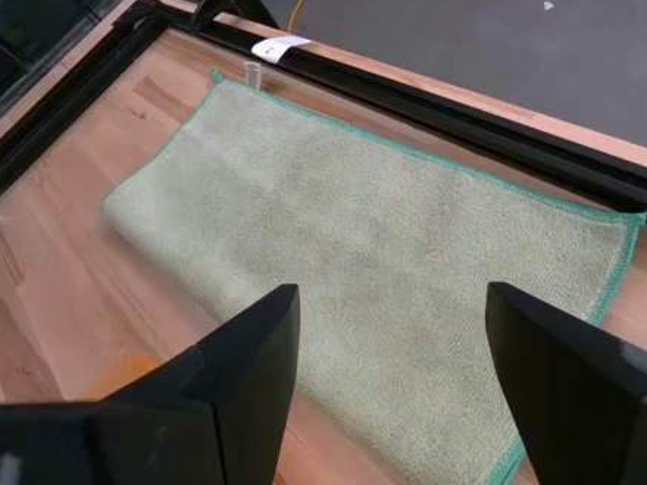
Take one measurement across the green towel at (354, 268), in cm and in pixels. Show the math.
Actual size ≈ 19.0 cm
Endpoints: (311, 401), (396, 143)
Size in pixels = √((396 - 311)² + (401 - 143)²) = 272 px
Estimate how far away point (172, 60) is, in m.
0.584
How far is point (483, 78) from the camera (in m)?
1.555
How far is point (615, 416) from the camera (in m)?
0.062
